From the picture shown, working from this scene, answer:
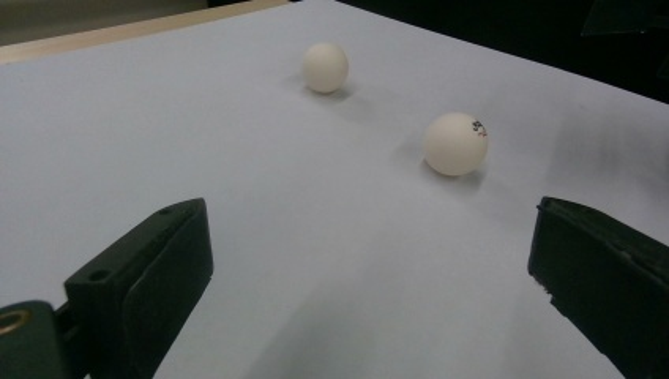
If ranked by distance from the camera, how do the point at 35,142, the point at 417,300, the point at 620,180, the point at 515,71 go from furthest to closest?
the point at 515,71
the point at 620,180
the point at 35,142
the point at 417,300

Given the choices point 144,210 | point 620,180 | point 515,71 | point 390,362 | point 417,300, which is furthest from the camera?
point 515,71

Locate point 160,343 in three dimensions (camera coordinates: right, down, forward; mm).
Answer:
(-31, 27, 60)

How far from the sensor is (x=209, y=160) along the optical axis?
21.2 cm

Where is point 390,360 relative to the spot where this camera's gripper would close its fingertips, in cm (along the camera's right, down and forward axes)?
(1.2, 6.1, 2.1)

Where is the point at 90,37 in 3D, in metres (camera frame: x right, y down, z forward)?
(-0.281, -0.176, 0.392)

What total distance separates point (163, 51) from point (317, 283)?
0.286 meters

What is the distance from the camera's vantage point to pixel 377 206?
197 mm

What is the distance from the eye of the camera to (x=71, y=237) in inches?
6.30

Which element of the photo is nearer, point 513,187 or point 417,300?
point 417,300

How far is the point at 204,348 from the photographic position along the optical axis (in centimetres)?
13.0

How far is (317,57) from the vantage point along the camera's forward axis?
0.877ft

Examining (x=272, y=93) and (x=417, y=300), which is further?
(x=272, y=93)

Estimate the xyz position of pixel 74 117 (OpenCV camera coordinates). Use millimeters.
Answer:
(-176, -49, 230)

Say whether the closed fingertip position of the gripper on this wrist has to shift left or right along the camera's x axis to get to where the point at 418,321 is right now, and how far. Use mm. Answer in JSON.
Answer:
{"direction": "right", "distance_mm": 26}

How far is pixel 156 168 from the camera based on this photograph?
0.202 meters

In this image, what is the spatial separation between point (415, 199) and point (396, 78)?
17.0cm

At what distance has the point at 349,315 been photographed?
0.481 feet

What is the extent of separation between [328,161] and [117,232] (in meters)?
0.124

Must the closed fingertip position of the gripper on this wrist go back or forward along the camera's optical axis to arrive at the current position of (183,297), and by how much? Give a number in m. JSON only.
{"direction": "back", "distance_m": 0.045}

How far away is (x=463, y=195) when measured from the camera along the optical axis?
0.698ft

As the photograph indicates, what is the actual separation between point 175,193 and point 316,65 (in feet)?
0.484

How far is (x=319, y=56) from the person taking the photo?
0.267m

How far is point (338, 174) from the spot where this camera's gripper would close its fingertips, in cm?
10.3

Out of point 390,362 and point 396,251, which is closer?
point 390,362

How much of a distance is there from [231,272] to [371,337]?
68 mm

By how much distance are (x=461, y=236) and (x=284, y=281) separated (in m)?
0.099
